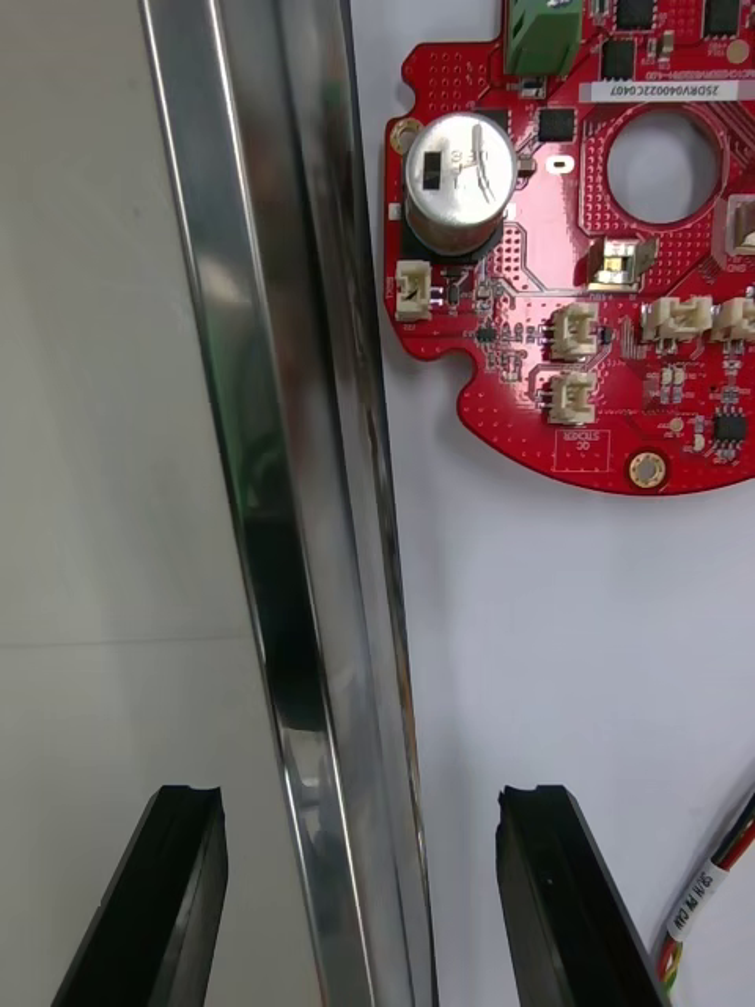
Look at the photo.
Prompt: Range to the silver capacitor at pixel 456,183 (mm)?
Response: around 87 millimeters

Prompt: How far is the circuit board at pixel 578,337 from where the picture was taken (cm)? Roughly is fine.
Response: around 10 centimeters

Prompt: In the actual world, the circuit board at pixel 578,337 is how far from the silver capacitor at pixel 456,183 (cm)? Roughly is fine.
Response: around 3 centimeters

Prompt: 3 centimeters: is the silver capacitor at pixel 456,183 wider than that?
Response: no

